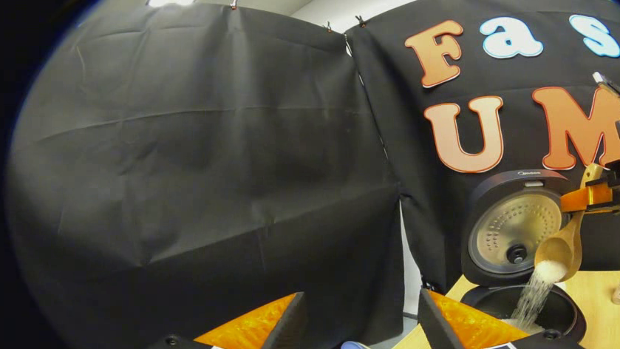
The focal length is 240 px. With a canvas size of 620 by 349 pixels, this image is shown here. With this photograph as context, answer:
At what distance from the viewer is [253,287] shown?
581 mm

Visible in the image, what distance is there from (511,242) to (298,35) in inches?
46.01

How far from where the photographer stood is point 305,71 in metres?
0.903

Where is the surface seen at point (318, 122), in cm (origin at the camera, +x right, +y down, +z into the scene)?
(2.5, -22.1, 86.4)

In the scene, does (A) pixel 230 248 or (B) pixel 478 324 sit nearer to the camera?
(B) pixel 478 324

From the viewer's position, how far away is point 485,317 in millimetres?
76

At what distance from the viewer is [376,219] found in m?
0.903

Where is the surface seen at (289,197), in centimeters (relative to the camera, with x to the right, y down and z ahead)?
(-6.4, 7.6, 71.1)

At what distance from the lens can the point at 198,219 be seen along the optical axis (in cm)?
54.2

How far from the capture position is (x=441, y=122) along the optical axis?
0.817 m

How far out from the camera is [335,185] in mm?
828

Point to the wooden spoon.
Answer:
(562, 248)

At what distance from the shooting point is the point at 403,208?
1.010m

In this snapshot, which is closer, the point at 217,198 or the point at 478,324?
the point at 478,324

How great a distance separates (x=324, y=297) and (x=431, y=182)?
2.299 ft

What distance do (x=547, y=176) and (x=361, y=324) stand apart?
1.094 m

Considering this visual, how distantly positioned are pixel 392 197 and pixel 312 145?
0.453 m

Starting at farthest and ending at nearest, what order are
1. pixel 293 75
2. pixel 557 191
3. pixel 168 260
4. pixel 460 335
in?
pixel 293 75
pixel 168 260
pixel 557 191
pixel 460 335

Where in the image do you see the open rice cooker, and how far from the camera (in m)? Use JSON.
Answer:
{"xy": [522, 275], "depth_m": 0.265}
